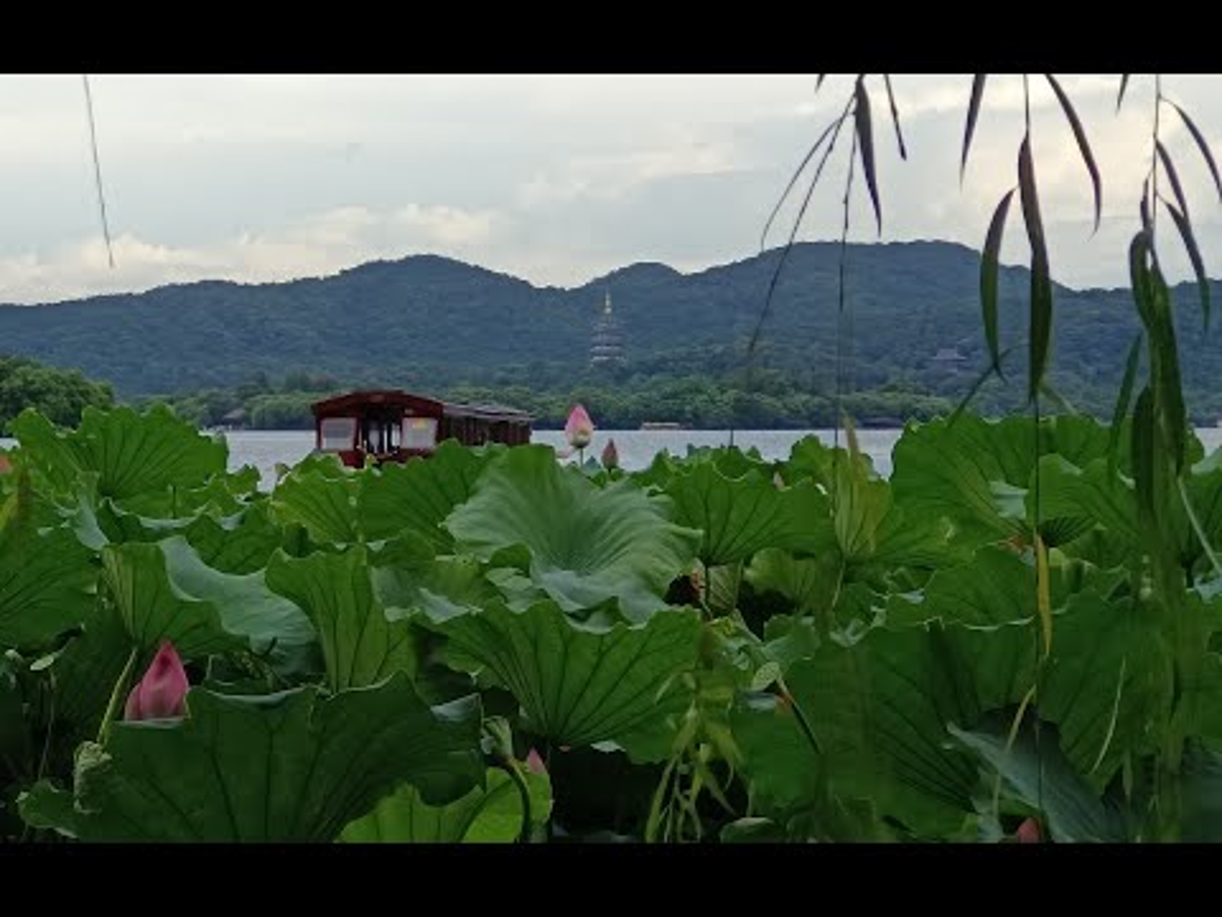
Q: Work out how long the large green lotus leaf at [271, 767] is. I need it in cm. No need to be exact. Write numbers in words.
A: Forty-nine centimetres
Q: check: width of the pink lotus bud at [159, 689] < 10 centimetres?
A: Yes
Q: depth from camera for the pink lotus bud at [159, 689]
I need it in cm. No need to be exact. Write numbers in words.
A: Three hundred five centimetres
